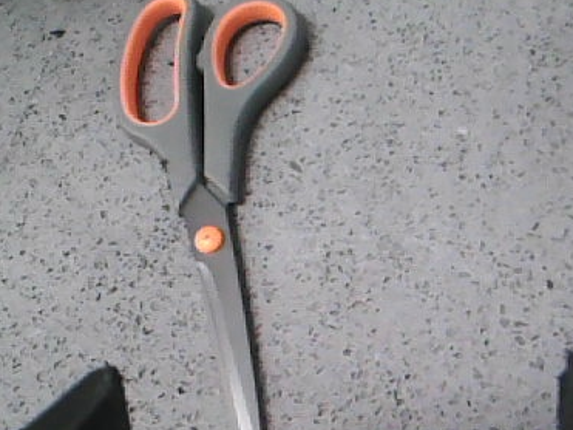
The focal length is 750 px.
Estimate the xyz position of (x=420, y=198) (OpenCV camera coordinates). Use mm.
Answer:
(47, -6, 260)

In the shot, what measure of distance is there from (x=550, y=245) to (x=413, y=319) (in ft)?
0.17

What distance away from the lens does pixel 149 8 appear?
323 mm

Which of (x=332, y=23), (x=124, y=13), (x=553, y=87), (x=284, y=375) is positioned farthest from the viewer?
(x=124, y=13)

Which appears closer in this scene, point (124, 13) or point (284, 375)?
point (284, 375)

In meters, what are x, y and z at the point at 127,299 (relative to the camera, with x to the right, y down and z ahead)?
(-0.055, 0.029, 0.271)

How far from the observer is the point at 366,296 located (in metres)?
0.25

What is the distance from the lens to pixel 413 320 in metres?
0.24

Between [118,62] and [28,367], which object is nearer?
[28,367]

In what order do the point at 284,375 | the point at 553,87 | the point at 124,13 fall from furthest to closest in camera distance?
the point at 124,13 > the point at 553,87 > the point at 284,375

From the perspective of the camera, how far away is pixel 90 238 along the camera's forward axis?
0.29 m

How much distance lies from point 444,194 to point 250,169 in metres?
0.07

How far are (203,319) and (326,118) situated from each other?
0.291ft

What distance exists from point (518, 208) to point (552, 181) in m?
0.01

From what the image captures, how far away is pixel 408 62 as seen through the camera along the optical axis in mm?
291

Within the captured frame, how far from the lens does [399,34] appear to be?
29.9 cm

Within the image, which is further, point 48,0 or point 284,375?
point 48,0

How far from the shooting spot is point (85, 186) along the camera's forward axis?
0.989ft

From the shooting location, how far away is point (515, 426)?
0.21 meters

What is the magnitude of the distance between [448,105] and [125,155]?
5.00 inches

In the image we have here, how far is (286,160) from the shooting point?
28.3cm

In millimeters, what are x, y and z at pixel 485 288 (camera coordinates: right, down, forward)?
(64, 23, 237)

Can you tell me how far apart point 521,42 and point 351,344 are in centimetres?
13.3
